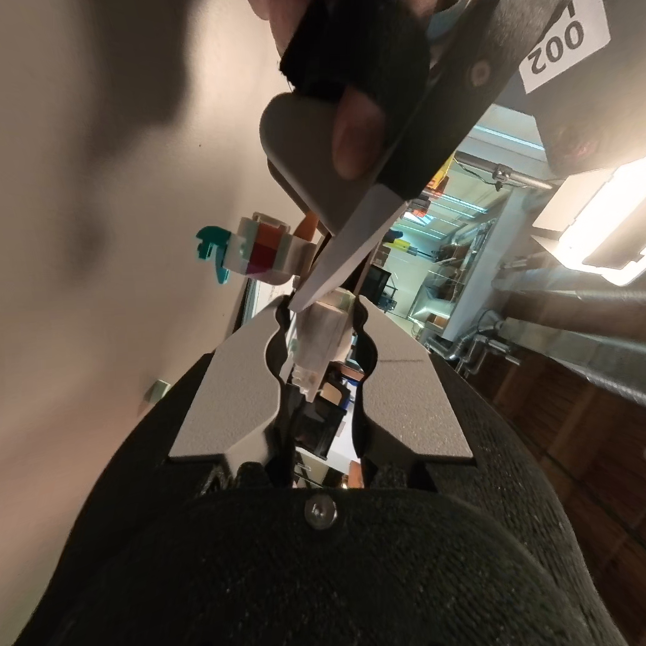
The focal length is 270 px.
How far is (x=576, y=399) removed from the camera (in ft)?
10.002

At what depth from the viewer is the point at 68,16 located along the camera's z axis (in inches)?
2.83

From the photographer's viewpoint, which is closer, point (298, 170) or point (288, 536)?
point (288, 536)

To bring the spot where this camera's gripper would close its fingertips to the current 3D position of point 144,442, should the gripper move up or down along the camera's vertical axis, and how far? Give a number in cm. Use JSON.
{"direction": "down", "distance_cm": 4.3}

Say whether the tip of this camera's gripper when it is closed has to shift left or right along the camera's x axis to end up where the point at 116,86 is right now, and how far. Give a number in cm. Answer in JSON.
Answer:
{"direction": "left", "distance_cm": 6.7}

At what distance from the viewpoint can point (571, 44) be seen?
11.1 cm

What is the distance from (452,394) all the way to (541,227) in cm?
86.2

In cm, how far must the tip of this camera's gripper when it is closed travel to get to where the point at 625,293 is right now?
329.6

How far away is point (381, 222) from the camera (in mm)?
98

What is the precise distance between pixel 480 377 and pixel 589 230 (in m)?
4.806

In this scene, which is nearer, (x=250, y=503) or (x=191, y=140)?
(x=250, y=503)

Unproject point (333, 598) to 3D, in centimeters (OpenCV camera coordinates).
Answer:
(0.2, 4.1, 4.1)

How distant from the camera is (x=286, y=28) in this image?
9.5 cm

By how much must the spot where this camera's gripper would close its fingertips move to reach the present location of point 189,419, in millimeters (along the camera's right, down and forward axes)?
(-35, 39, -81)

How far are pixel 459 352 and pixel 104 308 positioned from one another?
17.784 feet

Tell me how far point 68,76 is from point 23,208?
39mm

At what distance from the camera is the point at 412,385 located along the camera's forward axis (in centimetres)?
8.2

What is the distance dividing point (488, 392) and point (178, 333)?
5.168 metres

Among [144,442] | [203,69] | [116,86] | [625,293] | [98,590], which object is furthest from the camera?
[625,293]

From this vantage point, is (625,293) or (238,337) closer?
(238,337)

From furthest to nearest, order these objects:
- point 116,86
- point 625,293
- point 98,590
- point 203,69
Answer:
1. point 625,293
2. point 203,69
3. point 116,86
4. point 98,590

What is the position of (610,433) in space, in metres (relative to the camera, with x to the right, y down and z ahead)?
(2.739, 1.051, 2.585)

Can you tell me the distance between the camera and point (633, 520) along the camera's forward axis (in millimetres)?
2184

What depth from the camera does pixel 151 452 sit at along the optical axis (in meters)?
0.064

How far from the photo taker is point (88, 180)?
0.092 metres

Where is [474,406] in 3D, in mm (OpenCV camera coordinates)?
(42, 23, 75)

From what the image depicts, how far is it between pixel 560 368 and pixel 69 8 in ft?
14.938
